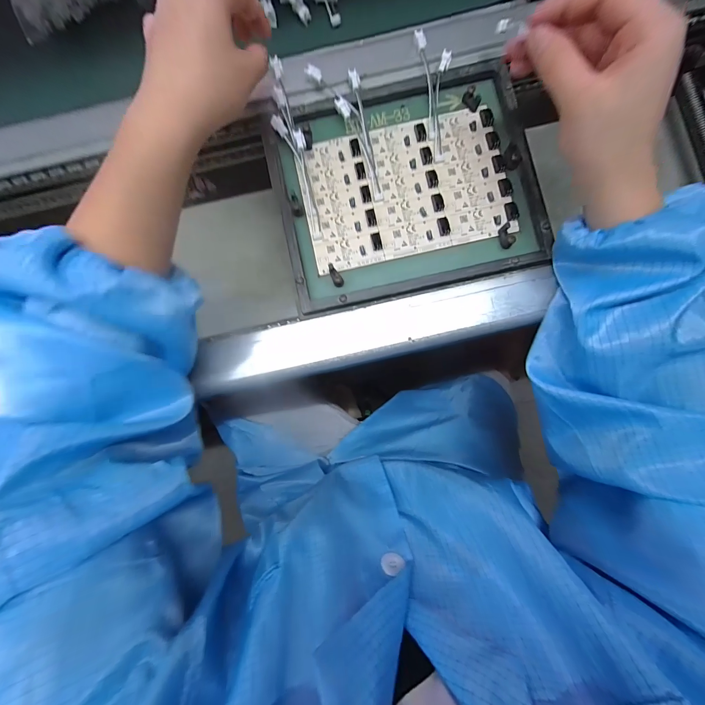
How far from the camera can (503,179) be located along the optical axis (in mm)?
286

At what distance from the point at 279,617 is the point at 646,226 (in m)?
0.352

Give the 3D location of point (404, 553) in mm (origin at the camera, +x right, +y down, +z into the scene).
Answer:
(45, 173, 260)

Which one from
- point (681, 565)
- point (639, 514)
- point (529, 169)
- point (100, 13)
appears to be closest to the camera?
point (681, 565)

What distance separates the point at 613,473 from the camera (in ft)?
0.808

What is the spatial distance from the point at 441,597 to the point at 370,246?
0.969ft

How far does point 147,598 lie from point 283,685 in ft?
0.302

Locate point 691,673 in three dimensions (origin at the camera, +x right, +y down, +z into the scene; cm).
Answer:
(18.3, 17.3, 16.3)

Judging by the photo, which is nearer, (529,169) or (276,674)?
(276,674)

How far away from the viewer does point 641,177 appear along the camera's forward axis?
0.207 m

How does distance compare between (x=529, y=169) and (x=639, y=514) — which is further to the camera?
(x=529, y=169)

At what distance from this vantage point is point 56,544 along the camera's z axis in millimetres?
146

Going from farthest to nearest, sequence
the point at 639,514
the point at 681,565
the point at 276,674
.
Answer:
the point at 639,514 → the point at 681,565 → the point at 276,674

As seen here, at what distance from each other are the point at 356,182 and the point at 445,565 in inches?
13.80

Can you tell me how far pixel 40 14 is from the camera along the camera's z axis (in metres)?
0.295

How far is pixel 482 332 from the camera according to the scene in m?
0.271

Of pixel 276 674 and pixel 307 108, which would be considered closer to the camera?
pixel 276 674

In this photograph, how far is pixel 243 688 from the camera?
0.532 ft

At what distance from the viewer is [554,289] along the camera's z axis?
268mm

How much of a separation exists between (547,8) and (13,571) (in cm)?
42.8

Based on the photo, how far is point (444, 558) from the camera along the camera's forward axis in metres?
0.255

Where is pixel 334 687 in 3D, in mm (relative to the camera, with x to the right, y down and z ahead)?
(-10, 174, 157)

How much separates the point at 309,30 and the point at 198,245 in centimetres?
25.0
